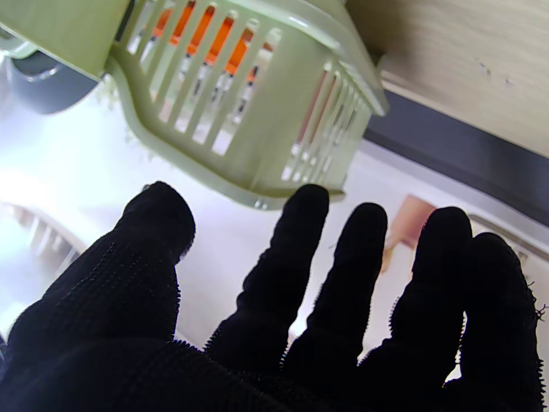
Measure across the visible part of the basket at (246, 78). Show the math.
Physical size ≈ 27.5 cm
Edge pixels: (122, 104), (386, 104)
Size in the image = 386 - 122 = 264 px
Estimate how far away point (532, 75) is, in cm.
25.9
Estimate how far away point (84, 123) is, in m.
0.894
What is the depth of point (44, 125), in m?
0.920
